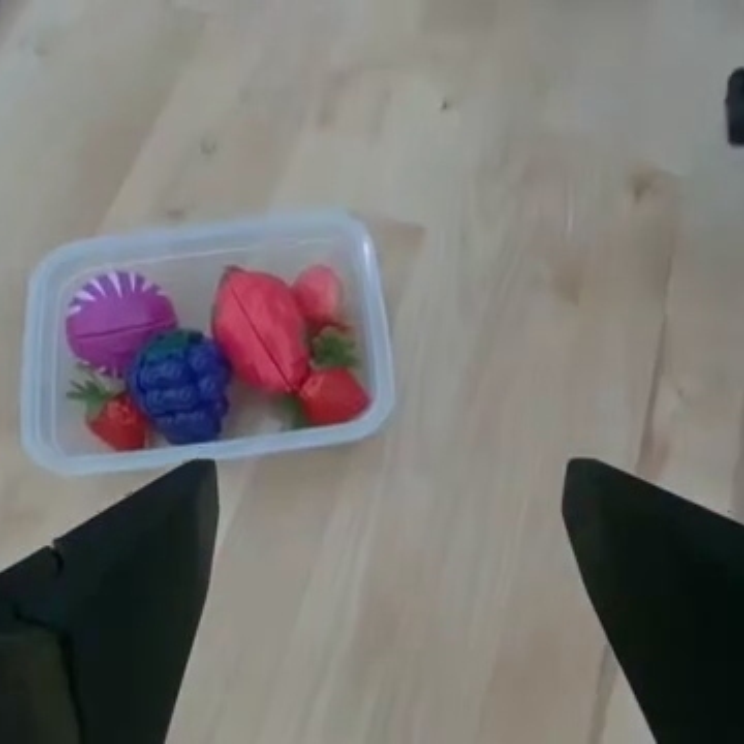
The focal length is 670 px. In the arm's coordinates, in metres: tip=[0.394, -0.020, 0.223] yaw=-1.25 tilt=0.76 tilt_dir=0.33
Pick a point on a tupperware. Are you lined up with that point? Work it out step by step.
Tupperware: pixel (63, 311)
Going straight down, the gripper lands at: (367, 609)
Gap right in the picture ≈ -0.151 m
Gap up in the picture ≈ 0.141 m
Picture right, in the arm's axes = (cos(yaw), sin(yaw)) = (cos(-1.25), sin(-1.25)) = (0.315, -0.949)
Picture up, in the arm's axes = (-sin(yaw), cos(yaw)) = (0.949, 0.315)
Move = gap right × picture right + gap up × picture up = -0.151 × (0.315, -0.949) + 0.141 × (0.949, 0.315) = (0.086, 0.188) m
Target = tip + move = (0.394, -0.020) + (0.086, 0.188) = (0.480, 0.168) m
Length of the move = √(0.086² + 0.188²) = 0.207 m
Lined up (within 0.02 m)? 0.207 ≥ 0.02, so no
